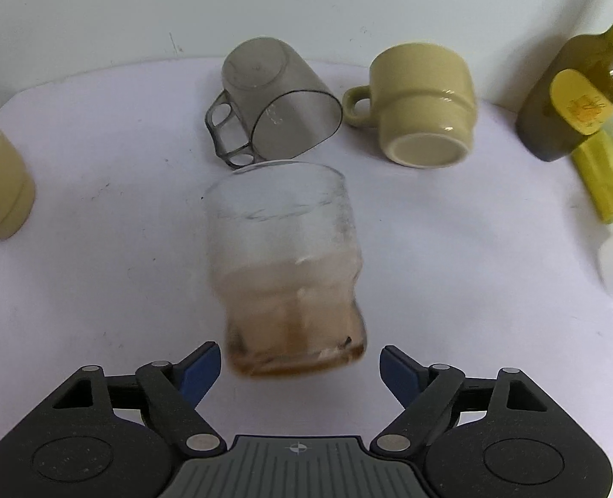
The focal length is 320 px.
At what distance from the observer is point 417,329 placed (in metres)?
0.205

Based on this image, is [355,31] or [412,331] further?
[355,31]

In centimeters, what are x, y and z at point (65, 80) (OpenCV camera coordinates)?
(-31.0, -22.4, 28.0)

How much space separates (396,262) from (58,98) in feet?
1.424

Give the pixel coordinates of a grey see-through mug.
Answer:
[275, 108]

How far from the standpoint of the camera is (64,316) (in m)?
0.187

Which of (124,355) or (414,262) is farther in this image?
(414,262)

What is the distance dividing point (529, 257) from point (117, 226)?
1.145ft

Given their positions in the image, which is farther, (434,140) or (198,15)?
(198,15)

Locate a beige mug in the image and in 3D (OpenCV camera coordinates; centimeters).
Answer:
(424,104), at (7.8, -9.6, 18.6)

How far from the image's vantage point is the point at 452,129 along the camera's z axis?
190 mm

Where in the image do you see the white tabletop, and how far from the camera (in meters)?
(458, 292), 0.218 meters

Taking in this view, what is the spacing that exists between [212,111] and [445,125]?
0.571ft

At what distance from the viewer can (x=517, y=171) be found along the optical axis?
274 millimetres

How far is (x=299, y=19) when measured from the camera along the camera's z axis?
0.809 ft

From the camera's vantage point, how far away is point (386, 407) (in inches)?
7.26

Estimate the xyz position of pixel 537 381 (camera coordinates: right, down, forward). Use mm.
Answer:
(192, 107, 196)

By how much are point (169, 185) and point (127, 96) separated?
14.5 centimetres

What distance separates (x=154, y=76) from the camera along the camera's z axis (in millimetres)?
286

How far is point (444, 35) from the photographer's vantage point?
0.792 feet
